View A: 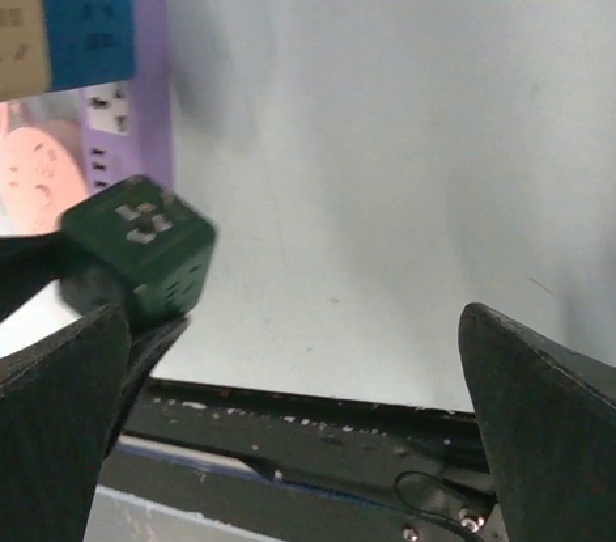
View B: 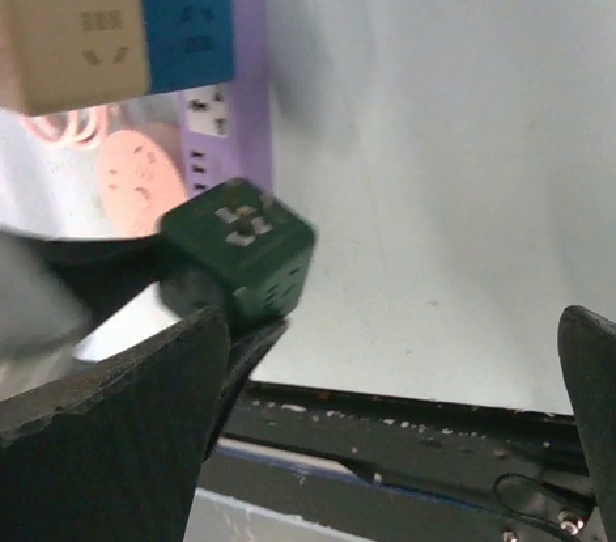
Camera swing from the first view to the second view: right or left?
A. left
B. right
A
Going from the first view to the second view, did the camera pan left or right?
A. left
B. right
A
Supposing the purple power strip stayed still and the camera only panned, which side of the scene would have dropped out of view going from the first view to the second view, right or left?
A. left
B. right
B
